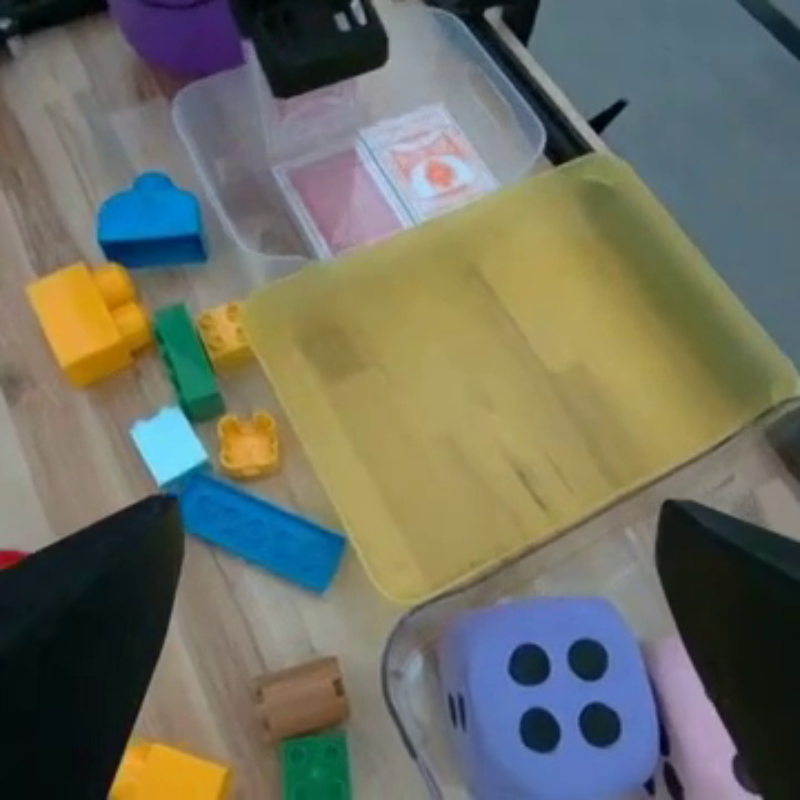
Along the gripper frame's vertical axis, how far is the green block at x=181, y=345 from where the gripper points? Go 5.9 cm down.
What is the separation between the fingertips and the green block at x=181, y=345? That's about 33.4 cm.
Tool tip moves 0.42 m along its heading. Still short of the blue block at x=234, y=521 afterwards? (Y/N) N.
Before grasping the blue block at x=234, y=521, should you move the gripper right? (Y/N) N.
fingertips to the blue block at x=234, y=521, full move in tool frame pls Move 7.9 cm left, 14.5 cm down and 25.5 cm forward.
